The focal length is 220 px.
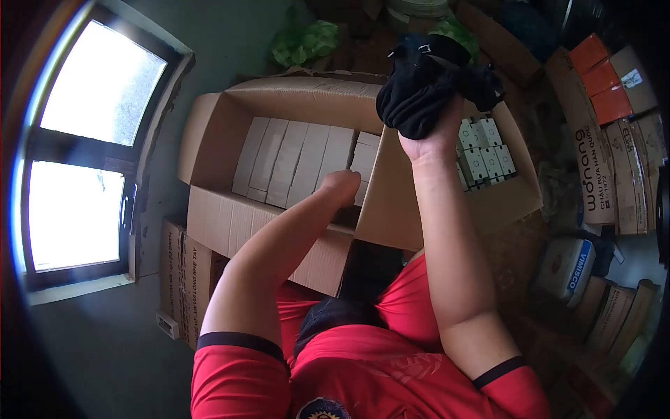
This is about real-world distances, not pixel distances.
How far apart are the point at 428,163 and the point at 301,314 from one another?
0.484m

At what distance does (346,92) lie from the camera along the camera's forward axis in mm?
424

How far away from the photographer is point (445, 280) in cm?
26.2

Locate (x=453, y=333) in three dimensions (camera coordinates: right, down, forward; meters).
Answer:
(0.157, 0.174, 0.253)

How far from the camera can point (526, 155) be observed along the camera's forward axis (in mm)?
486

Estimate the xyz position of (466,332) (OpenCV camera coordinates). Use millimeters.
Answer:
(169, 166, 236)

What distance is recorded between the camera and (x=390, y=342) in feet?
1.066

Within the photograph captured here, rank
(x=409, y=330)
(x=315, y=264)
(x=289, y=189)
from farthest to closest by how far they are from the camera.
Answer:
(x=289, y=189) > (x=315, y=264) > (x=409, y=330)

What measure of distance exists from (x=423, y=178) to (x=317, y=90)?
13.04 inches

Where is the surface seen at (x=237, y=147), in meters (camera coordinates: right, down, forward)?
(-0.375, -0.233, 0.647)

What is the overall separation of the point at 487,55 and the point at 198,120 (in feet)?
5.249

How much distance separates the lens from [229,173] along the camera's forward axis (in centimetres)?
63.8

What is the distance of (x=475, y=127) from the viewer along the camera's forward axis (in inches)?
25.09

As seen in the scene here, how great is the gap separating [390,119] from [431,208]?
123mm

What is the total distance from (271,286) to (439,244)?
0.769 ft

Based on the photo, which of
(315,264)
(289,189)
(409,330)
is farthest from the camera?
(289,189)

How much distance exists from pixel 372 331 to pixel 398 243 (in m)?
0.178

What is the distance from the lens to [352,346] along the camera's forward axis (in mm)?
326

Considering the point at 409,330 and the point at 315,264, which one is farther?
the point at 315,264

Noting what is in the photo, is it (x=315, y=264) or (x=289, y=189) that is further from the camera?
(x=289, y=189)

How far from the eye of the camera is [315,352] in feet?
1.117

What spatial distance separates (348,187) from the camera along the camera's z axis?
48.4 cm
